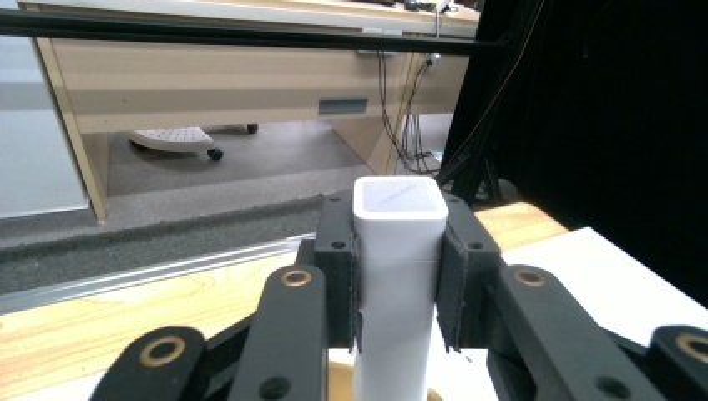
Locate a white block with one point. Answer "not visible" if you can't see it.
(398, 251)

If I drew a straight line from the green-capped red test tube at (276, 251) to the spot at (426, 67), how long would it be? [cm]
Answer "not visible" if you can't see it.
not visible

